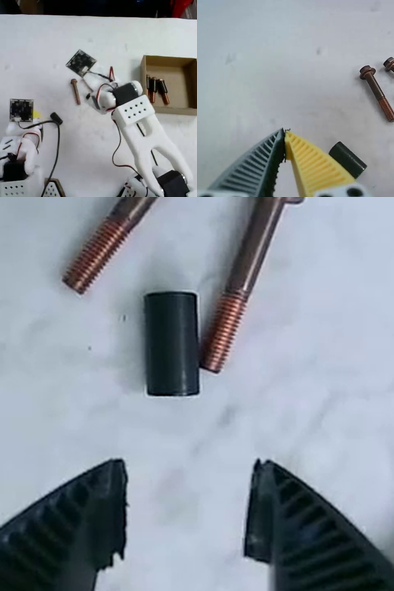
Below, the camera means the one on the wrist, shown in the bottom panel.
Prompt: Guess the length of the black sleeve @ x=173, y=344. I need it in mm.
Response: 34 millimeters.

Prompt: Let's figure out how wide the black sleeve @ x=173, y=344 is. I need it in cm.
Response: 1.9 centimeters.

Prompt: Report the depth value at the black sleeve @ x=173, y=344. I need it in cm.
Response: 22.0 centimeters.

